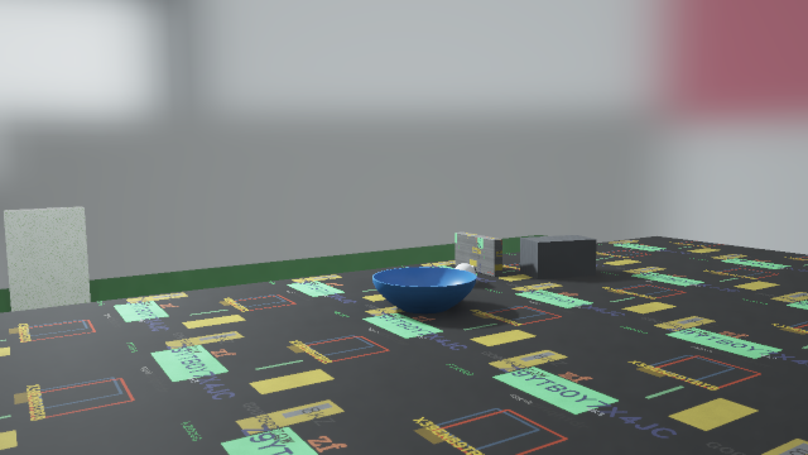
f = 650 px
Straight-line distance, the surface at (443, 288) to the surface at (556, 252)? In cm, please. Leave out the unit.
27.3
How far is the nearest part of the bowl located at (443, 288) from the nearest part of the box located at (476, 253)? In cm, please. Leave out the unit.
14.4
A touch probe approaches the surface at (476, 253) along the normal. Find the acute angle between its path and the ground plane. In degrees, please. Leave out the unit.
0
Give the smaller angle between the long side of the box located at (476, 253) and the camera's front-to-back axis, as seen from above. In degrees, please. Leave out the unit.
29
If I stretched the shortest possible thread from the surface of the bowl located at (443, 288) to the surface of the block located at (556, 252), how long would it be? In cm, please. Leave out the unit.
16.3
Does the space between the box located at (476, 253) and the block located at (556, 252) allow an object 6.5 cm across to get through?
No.
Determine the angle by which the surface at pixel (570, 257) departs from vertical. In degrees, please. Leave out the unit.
0
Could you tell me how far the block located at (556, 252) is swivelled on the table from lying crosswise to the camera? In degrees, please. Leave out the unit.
18
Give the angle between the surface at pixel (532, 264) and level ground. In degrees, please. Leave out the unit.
90
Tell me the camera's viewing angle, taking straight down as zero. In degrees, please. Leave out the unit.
83
